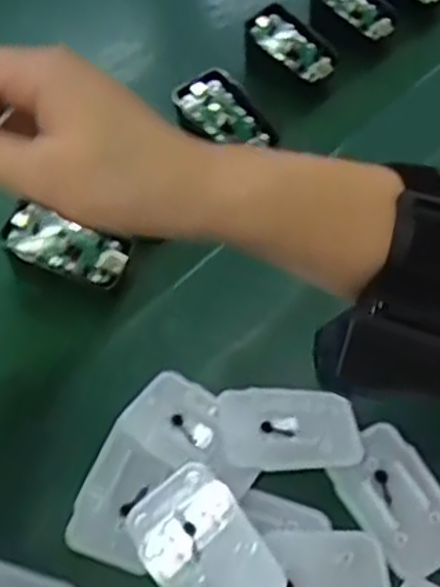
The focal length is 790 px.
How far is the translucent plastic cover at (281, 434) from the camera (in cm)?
39.6
